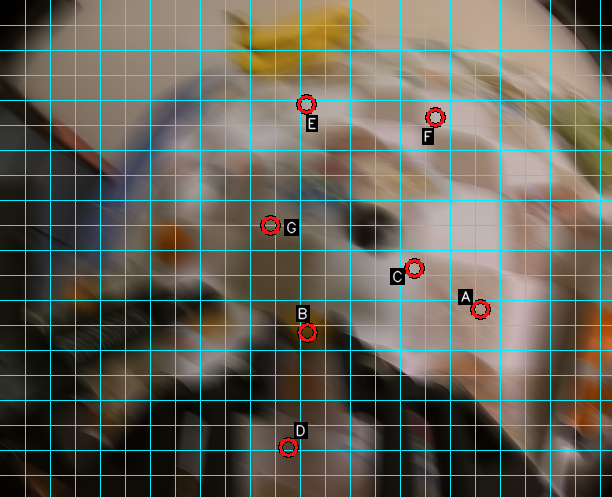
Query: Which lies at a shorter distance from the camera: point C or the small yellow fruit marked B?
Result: small yellow fruit marked B
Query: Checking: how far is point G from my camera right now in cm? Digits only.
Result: 18.2
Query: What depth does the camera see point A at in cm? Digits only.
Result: 11.3
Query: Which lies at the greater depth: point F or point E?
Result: point E
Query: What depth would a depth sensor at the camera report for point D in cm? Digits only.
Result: 12.2
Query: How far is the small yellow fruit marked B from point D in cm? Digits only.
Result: 9.1
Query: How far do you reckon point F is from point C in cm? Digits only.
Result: 15.0
